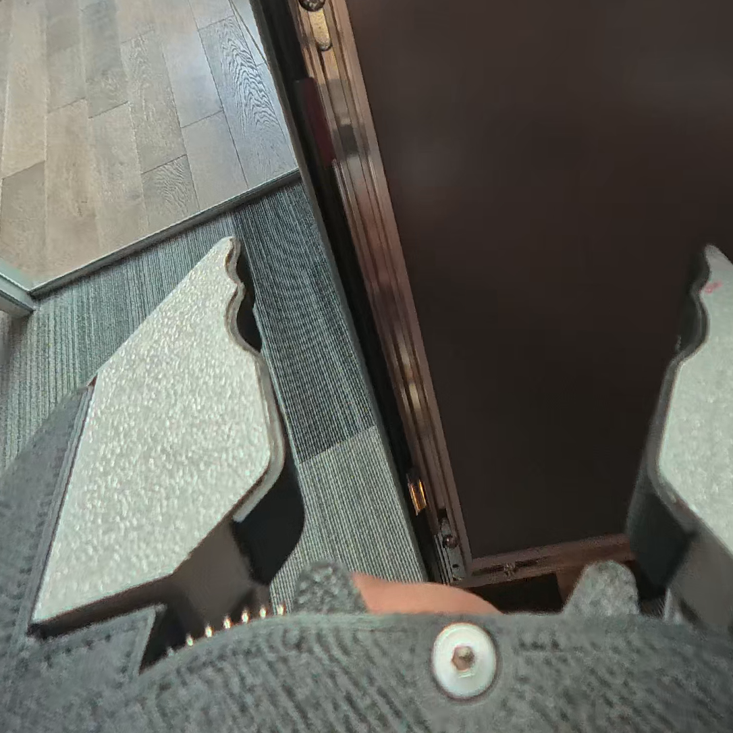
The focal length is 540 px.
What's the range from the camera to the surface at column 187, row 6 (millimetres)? It's roughly 2398 millimetres from the lens.
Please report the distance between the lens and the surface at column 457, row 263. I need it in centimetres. About 19.6 centimetres.
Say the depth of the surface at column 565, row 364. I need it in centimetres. The surface at column 565, row 364 sits about 21.7 centimetres away.
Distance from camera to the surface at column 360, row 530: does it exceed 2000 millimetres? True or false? False
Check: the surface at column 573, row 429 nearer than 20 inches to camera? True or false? True
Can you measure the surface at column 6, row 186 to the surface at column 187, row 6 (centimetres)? Somewhere around 108.5 centimetres.
